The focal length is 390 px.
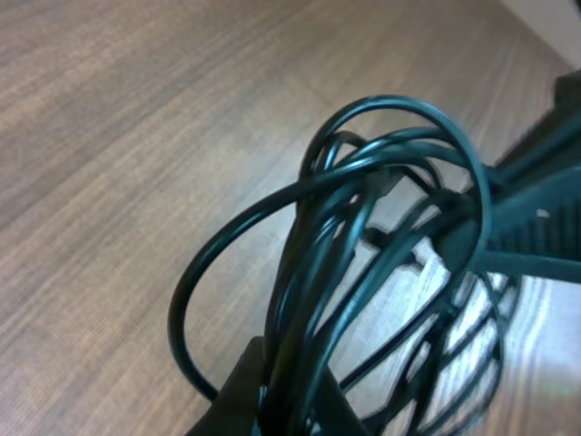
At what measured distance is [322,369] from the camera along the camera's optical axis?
0.07 m

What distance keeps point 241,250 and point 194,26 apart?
0.730 ft

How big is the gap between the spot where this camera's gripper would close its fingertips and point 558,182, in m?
0.10

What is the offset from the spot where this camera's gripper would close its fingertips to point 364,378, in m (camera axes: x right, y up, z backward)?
(0.059, -0.088, -0.203)

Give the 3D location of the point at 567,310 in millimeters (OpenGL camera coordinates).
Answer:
(300, -100, -425)

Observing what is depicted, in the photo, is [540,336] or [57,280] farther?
[540,336]

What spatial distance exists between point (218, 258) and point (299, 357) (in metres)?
0.22

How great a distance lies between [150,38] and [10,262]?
218mm

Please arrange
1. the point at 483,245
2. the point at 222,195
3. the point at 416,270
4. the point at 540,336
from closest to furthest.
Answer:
the point at 483,245
the point at 222,195
the point at 416,270
the point at 540,336

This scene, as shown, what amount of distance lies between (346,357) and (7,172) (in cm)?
26.9

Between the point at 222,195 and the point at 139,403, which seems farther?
the point at 222,195

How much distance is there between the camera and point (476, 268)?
147mm

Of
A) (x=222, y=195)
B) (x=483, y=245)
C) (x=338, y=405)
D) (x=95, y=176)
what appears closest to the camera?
(x=338, y=405)

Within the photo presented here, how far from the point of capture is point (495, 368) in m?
0.35

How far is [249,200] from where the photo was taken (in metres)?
0.32

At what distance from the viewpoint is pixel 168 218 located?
28.4cm

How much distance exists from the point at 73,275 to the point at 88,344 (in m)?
0.04

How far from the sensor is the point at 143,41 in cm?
33.6

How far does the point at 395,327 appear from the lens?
327 millimetres

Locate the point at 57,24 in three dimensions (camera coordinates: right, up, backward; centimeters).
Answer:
(-18.6, 15.4, -30.8)

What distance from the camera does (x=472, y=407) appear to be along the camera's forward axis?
32.8cm

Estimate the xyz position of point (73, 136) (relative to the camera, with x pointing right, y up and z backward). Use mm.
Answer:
(-156, 59, -279)

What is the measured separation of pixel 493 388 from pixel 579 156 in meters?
0.29

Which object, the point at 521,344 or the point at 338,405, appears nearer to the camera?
the point at 338,405

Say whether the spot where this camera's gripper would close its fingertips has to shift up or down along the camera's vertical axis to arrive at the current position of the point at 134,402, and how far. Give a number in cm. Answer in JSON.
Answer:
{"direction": "down", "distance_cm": 7.6}

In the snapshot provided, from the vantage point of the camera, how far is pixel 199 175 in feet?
1.01

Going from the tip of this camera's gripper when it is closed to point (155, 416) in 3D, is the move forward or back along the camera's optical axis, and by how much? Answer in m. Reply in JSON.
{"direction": "forward", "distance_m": 0.138}
